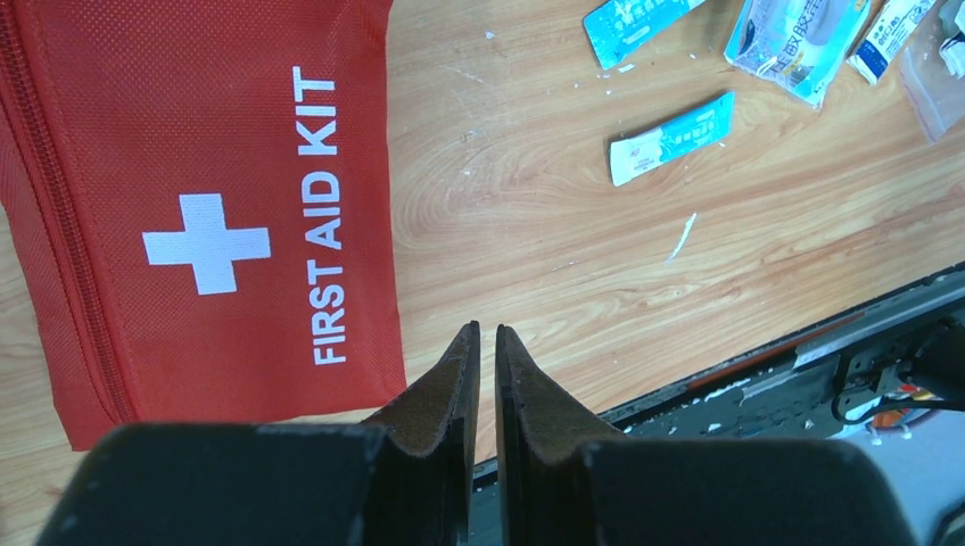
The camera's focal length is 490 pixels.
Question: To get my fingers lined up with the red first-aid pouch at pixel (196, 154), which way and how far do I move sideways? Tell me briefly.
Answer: 3.5 inches to the left or so.

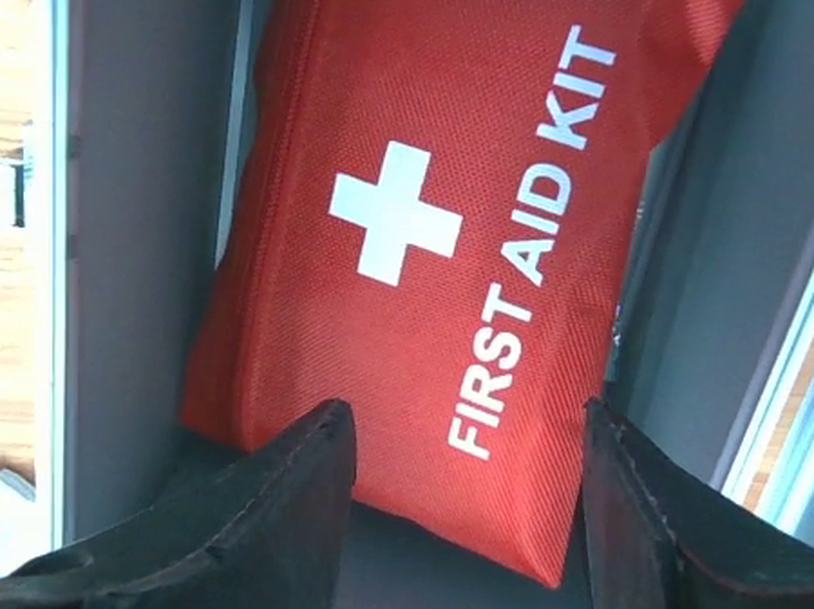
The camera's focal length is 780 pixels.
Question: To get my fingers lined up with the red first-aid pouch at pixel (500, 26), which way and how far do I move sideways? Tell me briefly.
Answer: 0.3 inches to the right or so.

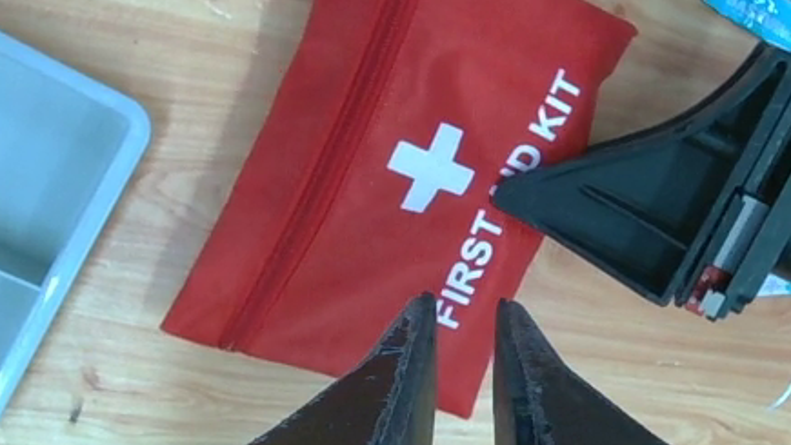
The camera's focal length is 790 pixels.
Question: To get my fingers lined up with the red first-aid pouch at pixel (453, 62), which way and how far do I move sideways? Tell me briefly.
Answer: 0.2 inches to the left or so.

